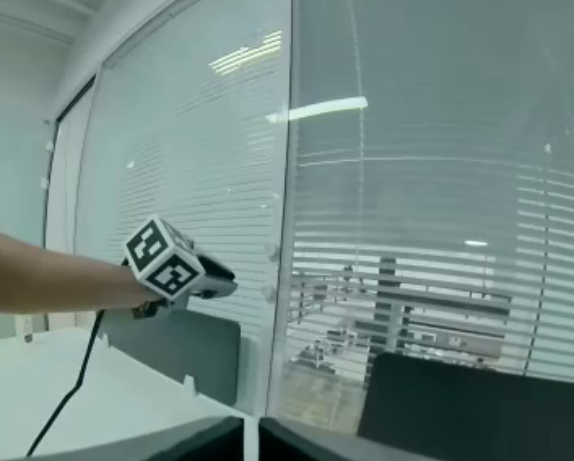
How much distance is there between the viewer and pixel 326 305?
1.597 feet

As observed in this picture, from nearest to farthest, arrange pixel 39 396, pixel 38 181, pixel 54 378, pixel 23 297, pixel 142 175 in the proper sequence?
pixel 23 297 < pixel 39 396 < pixel 54 378 < pixel 142 175 < pixel 38 181

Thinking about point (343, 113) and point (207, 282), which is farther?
point (343, 113)

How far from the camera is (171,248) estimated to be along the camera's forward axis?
262 mm

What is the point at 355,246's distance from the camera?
0.488m

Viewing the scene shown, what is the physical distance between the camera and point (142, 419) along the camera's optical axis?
388mm

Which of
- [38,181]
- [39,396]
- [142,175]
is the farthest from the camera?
[38,181]

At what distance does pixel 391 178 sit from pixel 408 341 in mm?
308

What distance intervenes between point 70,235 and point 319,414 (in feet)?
4.695

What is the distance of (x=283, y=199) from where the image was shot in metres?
0.554

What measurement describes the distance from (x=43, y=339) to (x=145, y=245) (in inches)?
40.57

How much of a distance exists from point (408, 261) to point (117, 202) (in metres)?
0.998

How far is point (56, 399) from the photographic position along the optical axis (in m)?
0.355

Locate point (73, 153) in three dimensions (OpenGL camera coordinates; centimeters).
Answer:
(-132.1, 58.1, -126.5)

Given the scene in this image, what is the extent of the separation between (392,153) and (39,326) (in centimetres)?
246.0

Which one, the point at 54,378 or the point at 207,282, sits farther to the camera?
the point at 54,378

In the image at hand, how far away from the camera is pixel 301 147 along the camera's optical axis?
568 millimetres

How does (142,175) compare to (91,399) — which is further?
(142,175)

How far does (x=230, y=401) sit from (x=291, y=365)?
7.74 inches

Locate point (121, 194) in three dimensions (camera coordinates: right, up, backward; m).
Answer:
(-0.639, 0.172, -0.856)

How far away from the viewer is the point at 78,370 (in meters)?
0.521

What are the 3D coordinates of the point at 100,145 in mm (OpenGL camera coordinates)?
(-873, 464, -1009)

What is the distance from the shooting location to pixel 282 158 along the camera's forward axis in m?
0.570
